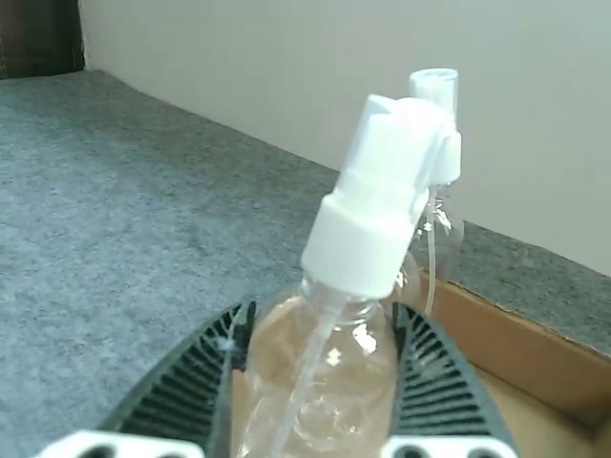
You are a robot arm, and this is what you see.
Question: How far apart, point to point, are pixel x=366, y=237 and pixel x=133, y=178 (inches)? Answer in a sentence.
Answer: Taking depth into account, pixel x=366, y=237 and pixel x=133, y=178 are 12.6 inches apart.

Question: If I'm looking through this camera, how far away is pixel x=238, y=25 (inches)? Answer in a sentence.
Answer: Pixel x=238, y=25 sits 17.5 inches from the camera.

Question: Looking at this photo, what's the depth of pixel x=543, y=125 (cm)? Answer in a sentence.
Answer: In camera coordinates, pixel x=543, y=125 has a depth of 32.7 centimetres.

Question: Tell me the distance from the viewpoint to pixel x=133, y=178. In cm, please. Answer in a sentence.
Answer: The range from the camera to pixel x=133, y=178 is 36.5 centimetres.

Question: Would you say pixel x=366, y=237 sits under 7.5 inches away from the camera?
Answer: Yes.

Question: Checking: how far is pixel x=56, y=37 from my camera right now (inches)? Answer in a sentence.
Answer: From the viewpoint of this photo, pixel x=56, y=37 is 22.0 inches away.

